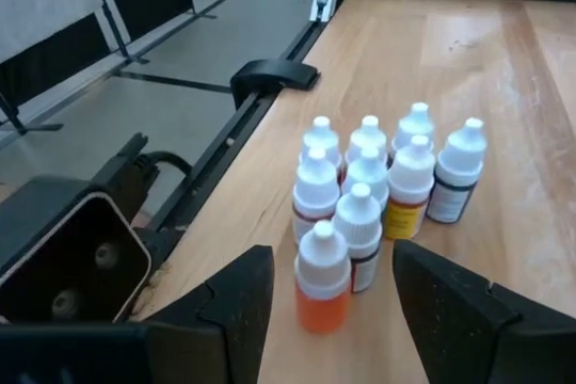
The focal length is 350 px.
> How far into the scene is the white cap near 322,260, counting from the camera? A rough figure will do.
It's roughly 10 centimeters from the lens.
